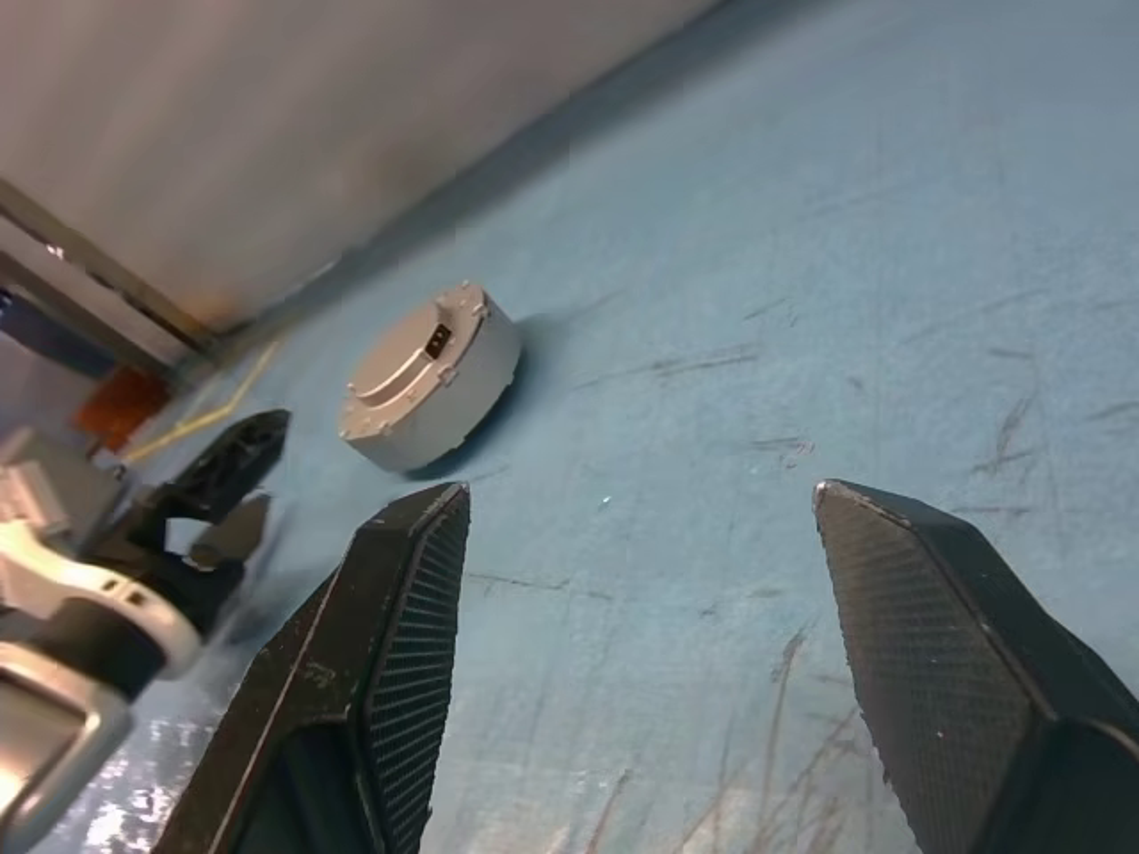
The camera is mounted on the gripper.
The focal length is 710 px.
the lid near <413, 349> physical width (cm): 9
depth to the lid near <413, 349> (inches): 12
